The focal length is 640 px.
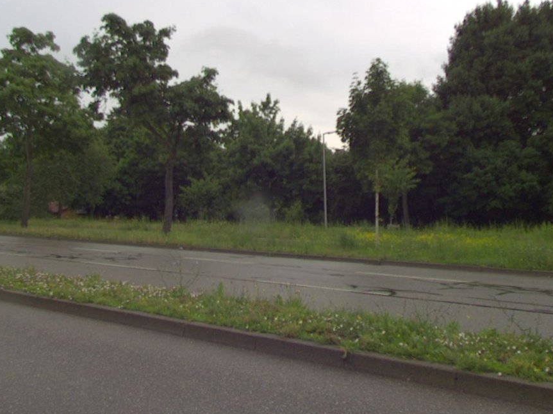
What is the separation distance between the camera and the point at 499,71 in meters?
39.7

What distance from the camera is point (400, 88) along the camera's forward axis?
67.6ft

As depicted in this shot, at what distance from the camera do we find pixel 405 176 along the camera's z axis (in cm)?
3158

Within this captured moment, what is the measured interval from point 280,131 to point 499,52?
16.6 meters

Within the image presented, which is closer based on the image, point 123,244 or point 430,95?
point 123,244

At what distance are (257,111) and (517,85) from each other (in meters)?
20.3

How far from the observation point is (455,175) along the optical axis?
3989cm

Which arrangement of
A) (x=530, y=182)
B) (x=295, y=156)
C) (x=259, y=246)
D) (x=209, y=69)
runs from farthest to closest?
(x=295, y=156) → (x=530, y=182) → (x=209, y=69) → (x=259, y=246)

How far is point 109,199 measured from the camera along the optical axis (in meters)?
65.4

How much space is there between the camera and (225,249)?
23.1 metres

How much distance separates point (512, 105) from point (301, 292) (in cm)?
3203

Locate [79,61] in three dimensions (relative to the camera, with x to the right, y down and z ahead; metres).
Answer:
(-8.07, -5.77, 25.56)

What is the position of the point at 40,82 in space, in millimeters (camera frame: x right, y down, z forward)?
(-12509, -6449, 33138)

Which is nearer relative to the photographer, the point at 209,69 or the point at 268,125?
the point at 209,69

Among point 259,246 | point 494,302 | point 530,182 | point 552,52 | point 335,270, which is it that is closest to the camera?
point 494,302

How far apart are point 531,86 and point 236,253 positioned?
2462cm

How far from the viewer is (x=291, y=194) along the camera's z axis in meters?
47.1

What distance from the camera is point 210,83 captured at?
25480 mm

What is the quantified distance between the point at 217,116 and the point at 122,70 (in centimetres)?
423

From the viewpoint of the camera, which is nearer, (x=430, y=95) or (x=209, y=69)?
(x=209, y=69)

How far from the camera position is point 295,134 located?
49450mm

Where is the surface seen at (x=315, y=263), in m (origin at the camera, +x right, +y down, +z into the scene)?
(1.10, 1.59, 18.46)

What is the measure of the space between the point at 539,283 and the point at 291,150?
33.7m
